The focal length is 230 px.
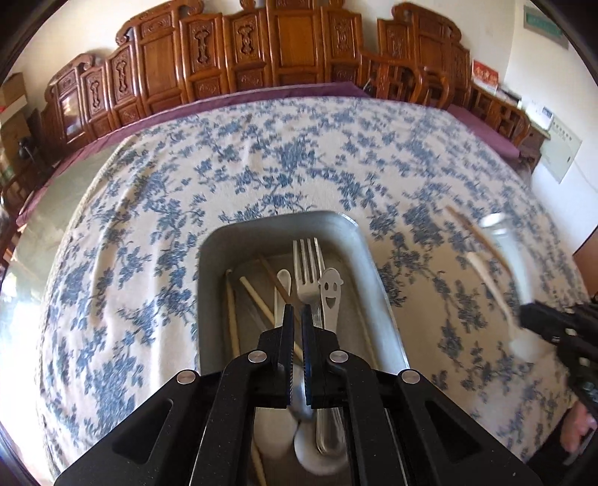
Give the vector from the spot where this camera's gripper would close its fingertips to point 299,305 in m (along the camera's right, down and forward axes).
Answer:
(0.001, 0.008, 0.058)

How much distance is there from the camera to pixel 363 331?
0.178 metres

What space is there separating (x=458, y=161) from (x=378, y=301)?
386mm

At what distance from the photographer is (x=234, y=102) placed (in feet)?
2.614

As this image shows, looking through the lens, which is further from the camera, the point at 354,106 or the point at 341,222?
the point at 354,106

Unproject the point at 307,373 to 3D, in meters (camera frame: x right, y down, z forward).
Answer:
(0.003, 0.043, 0.075)

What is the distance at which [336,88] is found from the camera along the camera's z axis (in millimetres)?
878

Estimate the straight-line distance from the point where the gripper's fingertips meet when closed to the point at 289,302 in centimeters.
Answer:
5.5

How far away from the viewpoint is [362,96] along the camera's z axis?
81.5 centimetres

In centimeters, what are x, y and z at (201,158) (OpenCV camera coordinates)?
(-16.1, -15.9, 33.2)

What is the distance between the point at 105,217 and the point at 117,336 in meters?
0.211

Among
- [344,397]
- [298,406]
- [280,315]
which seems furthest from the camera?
[280,315]

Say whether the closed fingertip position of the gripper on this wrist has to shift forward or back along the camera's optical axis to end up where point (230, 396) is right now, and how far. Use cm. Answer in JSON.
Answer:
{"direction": "back", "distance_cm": 7.1}

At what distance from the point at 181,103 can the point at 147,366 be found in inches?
49.23

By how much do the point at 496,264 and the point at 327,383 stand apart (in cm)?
28.3

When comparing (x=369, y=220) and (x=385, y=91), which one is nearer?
(x=369, y=220)

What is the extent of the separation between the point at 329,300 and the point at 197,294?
10.4cm

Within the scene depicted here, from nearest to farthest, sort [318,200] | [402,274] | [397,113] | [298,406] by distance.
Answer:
[298,406] < [402,274] < [318,200] < [397,113]

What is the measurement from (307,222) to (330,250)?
4.0 centimetres

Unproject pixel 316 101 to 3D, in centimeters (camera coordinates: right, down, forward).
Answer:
(4.3, -38.1, 47.9)

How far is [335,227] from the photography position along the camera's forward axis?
189 mm

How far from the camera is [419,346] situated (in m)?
0.168

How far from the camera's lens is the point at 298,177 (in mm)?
291

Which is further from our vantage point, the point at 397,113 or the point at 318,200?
the point at 397,113

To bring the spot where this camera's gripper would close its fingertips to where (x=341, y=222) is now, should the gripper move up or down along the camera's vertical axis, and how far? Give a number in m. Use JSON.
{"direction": "up", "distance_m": 0.060}

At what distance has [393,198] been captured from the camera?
0.885 ft

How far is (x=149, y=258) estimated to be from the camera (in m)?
0.222
